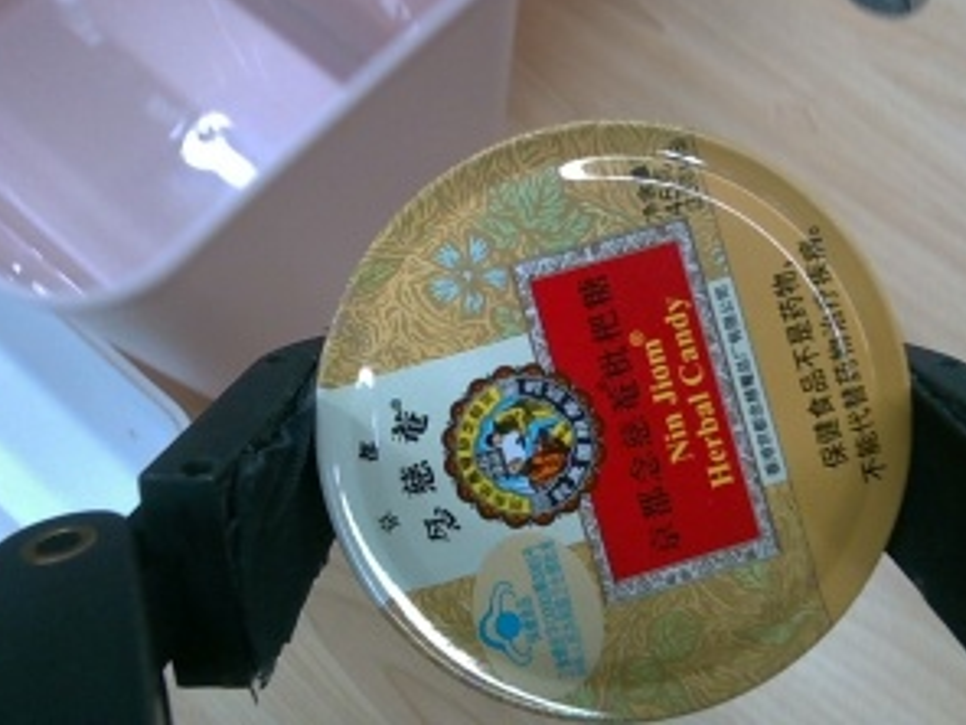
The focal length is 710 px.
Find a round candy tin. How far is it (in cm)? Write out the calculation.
Location: (611, 380)
Edges: (321, 421), (908, 421)
Span in the image = 908 - 321 = 587 px
Real span ≈ 6.6 cm
Distance = focal length × real span / span in the image = 710 × 6.6 / 587 = 8.0 cm
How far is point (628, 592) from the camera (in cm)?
7.8
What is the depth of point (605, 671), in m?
0.08
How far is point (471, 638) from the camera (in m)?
0.08
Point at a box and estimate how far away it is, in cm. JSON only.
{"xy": [155, 115], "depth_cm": 29.0}
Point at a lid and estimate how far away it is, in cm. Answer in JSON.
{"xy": [8, 426], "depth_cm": 24.8}
